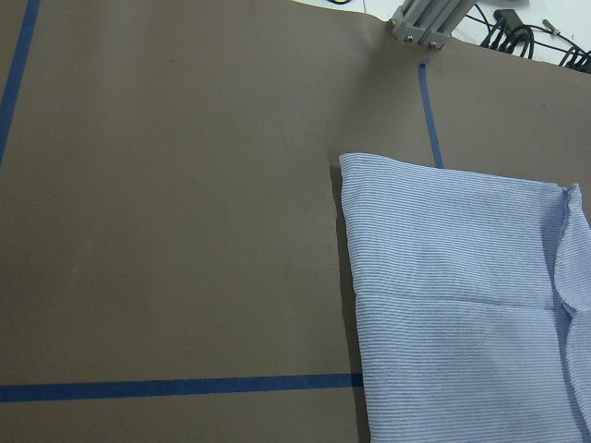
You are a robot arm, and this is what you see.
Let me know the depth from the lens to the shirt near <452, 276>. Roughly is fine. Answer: 16 in
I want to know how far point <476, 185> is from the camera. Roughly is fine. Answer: 18 in
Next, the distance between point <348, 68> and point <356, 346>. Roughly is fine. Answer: 11 in
